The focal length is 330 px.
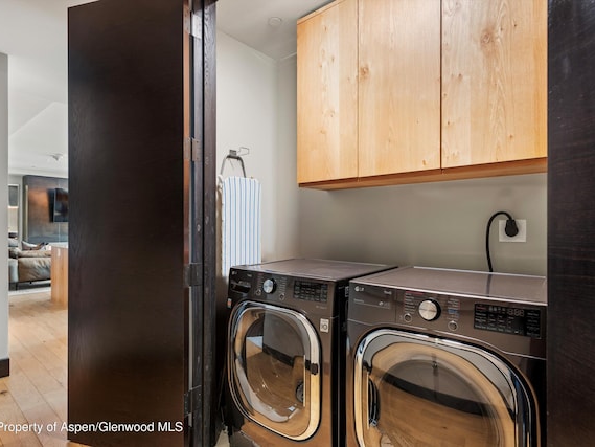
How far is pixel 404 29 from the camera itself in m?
1.54

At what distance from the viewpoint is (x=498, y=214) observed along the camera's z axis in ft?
5.45

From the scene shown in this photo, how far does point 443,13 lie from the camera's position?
1426 mm

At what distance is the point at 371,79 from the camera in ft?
5.44

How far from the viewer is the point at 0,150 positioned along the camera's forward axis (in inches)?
96.1

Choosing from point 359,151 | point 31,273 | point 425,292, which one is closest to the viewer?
point 425,292

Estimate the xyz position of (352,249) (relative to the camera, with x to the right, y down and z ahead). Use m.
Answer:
(0.37, 0.18, 2.21)

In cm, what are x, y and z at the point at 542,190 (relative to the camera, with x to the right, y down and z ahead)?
(114, -16, 155)

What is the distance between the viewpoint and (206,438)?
1498 millimetres

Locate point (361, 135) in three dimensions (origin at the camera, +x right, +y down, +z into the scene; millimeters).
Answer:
(333, -461, 1715)

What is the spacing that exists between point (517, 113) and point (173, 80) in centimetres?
141

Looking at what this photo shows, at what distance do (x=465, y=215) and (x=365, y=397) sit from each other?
108cm

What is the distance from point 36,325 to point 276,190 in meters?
3.37

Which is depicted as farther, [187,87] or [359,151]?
[359,151]

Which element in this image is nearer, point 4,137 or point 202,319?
point 202,319

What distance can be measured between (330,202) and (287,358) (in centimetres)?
114

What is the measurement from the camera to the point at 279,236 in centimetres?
250

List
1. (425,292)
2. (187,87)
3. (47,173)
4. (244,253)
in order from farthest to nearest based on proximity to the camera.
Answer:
1. (47,173)
2. (244,253)
3. (187,87)
4. (425,292)

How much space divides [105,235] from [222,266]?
0.67 m

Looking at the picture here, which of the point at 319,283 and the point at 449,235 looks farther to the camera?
the point at 449,235

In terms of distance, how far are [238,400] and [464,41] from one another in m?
1.98

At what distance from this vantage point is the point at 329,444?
138cm

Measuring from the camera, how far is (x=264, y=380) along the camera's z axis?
165 centimetres
